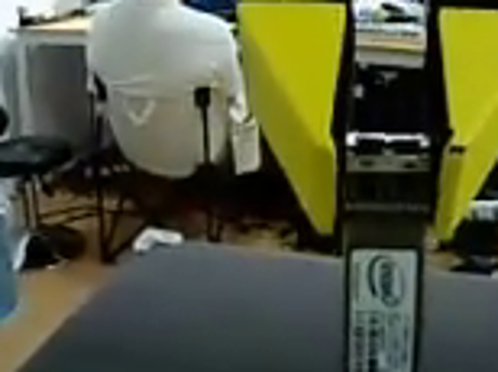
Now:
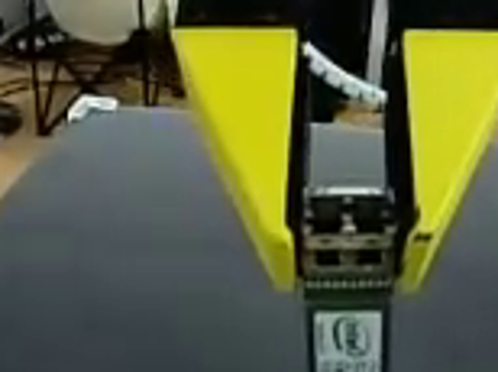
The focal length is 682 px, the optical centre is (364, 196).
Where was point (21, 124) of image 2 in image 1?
[84, 250]
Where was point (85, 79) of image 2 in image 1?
[150, 211]
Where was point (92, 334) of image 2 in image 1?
out of view
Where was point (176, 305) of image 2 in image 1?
out of view
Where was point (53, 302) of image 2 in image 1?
out of view
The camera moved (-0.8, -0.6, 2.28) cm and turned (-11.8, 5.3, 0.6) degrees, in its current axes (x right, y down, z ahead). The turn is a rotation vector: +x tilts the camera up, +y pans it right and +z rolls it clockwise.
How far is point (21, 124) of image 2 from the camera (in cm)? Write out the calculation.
In image 1: (84, 250)
Lens distortion: too large to triangulate
Estimated depth ≈ 214.4 cm
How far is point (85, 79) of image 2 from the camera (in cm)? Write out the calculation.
In image 1: (150, 211)
Lens distortion: too large to triangulate
Estimated depth ≈ 236.8 cm
